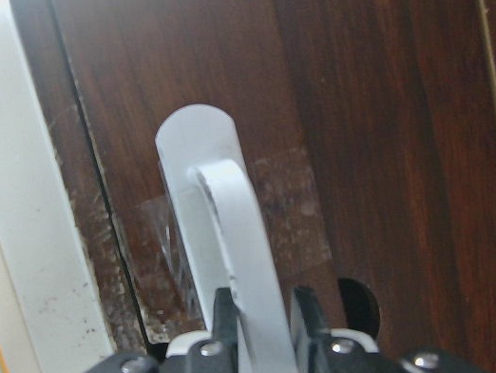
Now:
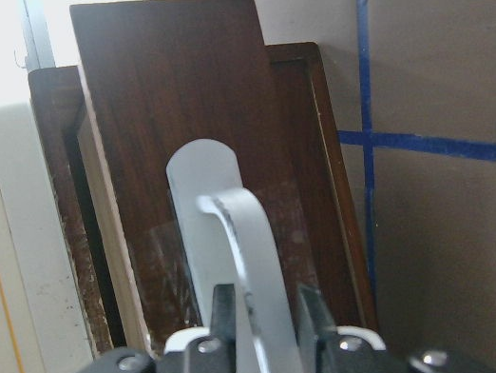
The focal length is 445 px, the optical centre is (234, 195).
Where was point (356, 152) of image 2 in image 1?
out of view
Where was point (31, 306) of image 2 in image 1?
[31, 331]
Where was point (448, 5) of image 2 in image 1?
out of view
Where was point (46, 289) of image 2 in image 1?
[51, 304]
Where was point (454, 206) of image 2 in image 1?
out of view
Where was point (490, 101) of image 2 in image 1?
out of view
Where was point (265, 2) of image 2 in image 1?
out of view
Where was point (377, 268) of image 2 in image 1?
out of view
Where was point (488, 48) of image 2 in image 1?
out of view
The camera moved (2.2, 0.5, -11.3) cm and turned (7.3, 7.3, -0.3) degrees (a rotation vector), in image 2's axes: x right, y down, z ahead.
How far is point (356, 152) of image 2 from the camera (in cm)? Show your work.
In image 1: out of view, so can't triangulate
Depth by eye ≈ 32.2 cm
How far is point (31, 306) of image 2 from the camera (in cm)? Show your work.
In image 1: (31, 331)
Lens distortion: small
With the camera's turn undone = (31, 331) rotated by (-7.3, -7.3, 0.3) degrees = (-56, 407)
Disparity in y = 407 - 306 = 101 px
Pixels from centre = 407 - 195 = 212 px
Depth = (focal length × move down - pixels from centre × move ahead) / disparity = (445 × 0.5 - 212 × (-11.3)) / 101 = (222.5 - (-2395.6)) / 101 = 2618.1 / 101 = 25.9 cm
